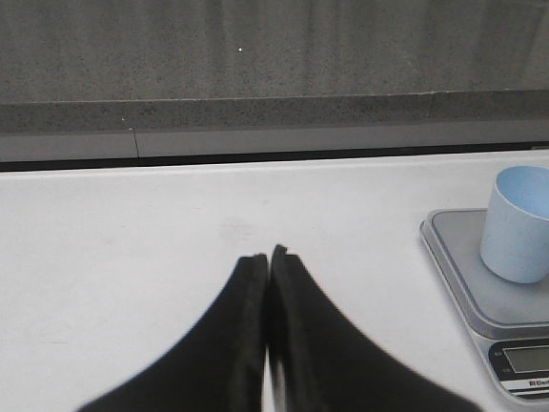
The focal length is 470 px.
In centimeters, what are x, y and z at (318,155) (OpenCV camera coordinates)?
(6.0, -6.8, 63.4)

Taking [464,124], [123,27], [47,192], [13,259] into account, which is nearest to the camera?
[13,259]

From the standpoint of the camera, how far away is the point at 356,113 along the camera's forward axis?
0.578 m

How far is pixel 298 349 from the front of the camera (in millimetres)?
78

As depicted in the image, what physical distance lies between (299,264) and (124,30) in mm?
712

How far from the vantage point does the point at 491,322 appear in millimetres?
388

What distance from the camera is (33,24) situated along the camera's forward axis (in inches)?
28.71

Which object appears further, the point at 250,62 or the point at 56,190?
the point at 250,62

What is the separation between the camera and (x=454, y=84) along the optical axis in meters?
0.594

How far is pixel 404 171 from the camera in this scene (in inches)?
24.07

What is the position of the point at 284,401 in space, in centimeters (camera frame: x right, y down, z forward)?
(0.2, 3.4, 8.4)

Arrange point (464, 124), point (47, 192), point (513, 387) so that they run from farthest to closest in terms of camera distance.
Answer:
1. point (464, 124)
2. point (47, 192)
3. point (513, 387)

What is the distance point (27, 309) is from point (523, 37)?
0.779 metres

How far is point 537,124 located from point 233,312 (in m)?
0.674

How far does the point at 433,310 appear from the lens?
440 millimetres

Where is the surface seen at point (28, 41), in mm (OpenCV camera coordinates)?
(-362, -241, 674)

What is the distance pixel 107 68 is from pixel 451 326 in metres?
0.509

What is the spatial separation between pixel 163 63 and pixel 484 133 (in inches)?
17.67

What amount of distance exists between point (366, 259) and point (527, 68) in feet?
1.254

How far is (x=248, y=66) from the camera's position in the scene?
2.050ft

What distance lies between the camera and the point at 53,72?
59.3cm

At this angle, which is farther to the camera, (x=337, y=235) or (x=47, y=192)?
(x=47, y=192)

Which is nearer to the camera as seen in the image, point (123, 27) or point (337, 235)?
point (337, 235)
